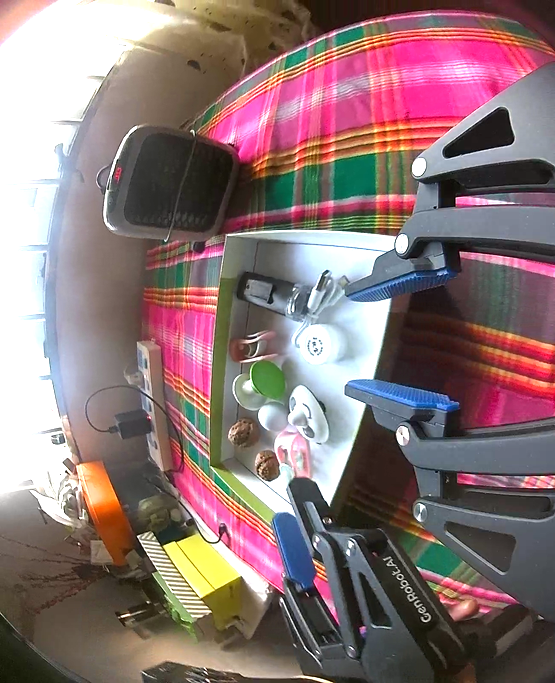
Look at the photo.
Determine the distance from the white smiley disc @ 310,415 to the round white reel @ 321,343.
5.0cm

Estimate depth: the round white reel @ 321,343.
16.9cm

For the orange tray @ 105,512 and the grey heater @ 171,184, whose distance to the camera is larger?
the orange tray

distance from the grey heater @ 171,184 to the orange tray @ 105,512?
58.0cm

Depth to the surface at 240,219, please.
24.3cm

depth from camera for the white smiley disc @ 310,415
17.3cm

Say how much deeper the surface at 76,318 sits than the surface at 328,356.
23.9cm

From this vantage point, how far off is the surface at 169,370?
39.5cm

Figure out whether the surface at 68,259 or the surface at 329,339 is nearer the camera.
the surface at 329,339

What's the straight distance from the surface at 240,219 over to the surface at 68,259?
39.6cm

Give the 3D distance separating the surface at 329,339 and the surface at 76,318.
51.2cm

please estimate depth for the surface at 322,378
19.2cm

